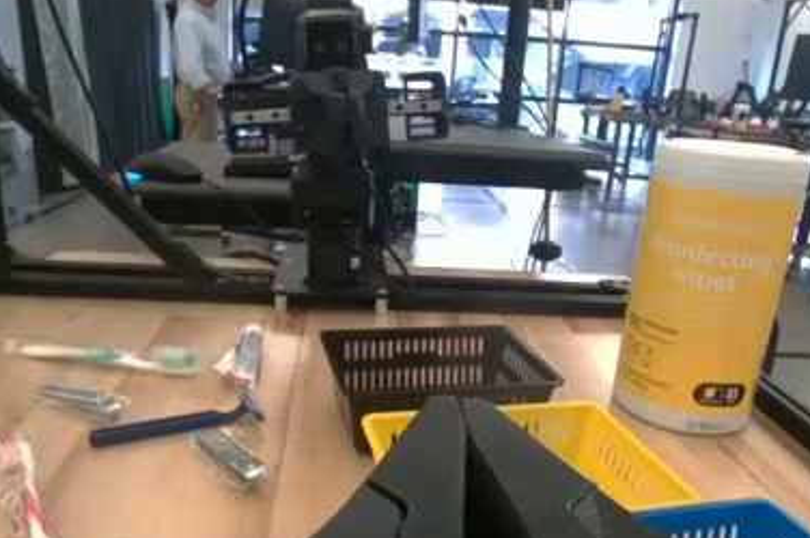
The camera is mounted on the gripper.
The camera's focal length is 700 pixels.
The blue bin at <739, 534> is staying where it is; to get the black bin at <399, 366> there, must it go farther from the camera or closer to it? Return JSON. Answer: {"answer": "closer"}
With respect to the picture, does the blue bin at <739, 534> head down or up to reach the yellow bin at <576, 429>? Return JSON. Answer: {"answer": "up"}
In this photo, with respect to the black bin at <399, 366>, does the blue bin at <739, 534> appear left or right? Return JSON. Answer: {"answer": "right"}
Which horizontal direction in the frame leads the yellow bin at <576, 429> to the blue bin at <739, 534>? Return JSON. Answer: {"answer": "right"}
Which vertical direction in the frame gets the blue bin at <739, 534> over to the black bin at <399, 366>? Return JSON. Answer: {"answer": "up"}
